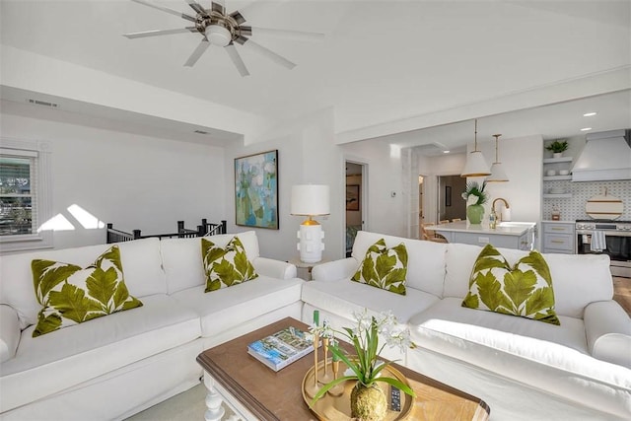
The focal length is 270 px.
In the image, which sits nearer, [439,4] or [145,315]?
[145,315]

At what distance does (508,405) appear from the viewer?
1445 mm

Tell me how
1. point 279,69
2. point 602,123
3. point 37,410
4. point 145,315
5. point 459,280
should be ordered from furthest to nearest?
1. point 602,123
2. point 279,69
3. point 459,280
4. point 145,315
5. point 37,410

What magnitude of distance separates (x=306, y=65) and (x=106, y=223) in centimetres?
372

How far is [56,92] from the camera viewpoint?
3078 mm

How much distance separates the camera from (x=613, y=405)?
3.89ft

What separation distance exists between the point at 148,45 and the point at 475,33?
11.1 ft

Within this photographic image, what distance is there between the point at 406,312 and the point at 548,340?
0.75 metres

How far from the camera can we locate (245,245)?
2.90 metres

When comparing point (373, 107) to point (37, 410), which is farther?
point (373, 107)

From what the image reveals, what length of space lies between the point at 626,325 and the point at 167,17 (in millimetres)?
3961

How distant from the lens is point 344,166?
13.9ft

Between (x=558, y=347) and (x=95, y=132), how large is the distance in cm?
552

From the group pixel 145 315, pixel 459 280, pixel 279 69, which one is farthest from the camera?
pixel 279 69

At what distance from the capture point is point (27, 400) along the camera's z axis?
129cm

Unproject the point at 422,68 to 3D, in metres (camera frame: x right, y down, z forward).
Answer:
(1.22, -1.61, 3.12)

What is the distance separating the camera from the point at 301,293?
2508 millimetres

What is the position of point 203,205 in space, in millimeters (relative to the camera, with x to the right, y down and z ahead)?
(-2151, -95, 5281)

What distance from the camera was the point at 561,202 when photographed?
527cm

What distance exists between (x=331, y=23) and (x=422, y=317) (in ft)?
9.55

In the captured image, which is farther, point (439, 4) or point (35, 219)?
point (35, 219)

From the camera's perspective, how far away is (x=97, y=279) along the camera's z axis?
1835 mm

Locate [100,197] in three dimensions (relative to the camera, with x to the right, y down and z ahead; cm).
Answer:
(-321, -19, 409)
